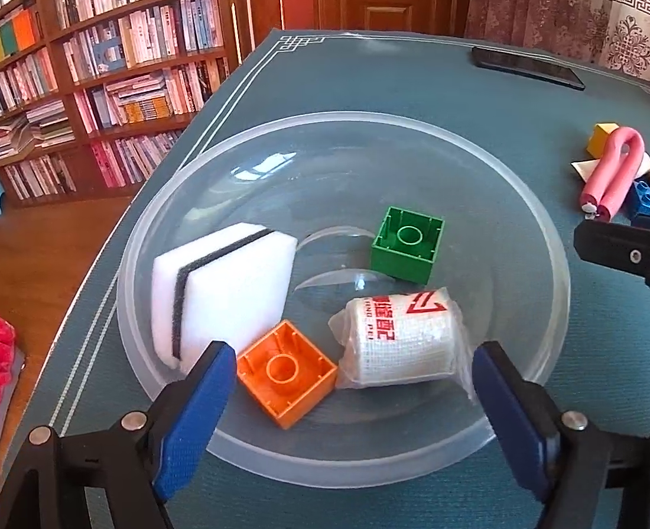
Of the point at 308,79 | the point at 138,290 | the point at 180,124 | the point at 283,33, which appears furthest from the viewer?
the point at 180,124

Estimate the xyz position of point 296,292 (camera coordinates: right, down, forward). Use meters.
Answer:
(-0.014, 0.014, 0.184)

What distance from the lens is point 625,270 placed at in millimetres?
107

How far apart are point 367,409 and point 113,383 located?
0.430 feet

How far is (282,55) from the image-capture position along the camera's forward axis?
1.452 feet

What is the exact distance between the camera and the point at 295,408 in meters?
0.13

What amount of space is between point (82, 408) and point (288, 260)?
13.9 centimetres

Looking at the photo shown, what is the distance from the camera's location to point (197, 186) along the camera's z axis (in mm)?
211

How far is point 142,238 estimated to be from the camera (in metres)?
0.17

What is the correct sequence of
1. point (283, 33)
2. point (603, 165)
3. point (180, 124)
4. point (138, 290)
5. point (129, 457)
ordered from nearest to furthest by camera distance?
1. point (129, 457)
2. point (138, 290)
3. point (603, 165)
4. point (283, 33)
5. point (180, 124)

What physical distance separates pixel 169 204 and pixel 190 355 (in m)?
0.10

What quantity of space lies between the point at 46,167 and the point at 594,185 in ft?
6.73

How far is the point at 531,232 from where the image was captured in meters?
0.17

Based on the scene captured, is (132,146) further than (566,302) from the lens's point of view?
Yes

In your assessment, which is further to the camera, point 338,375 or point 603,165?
point 603,165

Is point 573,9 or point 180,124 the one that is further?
point 180,124

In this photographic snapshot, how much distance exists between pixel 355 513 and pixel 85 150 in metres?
1.76

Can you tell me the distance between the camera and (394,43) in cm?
45.8

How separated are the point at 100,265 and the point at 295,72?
313 mm

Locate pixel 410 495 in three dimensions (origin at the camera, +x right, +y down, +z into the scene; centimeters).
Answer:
(3.2, 9.3, 12.1)

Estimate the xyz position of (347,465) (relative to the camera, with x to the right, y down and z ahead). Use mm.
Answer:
(6, 64, 102)

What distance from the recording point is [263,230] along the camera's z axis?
0.16m

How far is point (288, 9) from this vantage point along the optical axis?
107.9 cm
